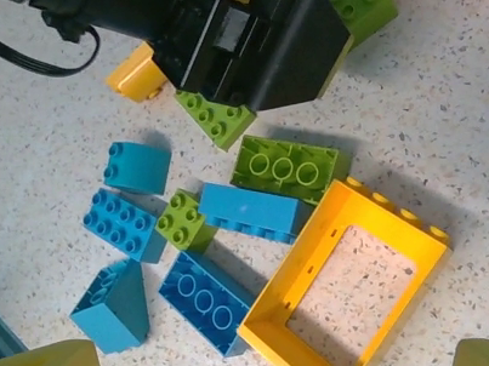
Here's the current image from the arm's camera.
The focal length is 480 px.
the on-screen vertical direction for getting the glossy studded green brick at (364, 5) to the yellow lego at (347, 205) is down
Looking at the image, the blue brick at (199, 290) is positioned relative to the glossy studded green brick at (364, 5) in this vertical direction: down.
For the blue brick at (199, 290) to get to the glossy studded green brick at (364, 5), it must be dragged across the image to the right.
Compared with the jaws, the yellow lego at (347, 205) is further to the right in the image.
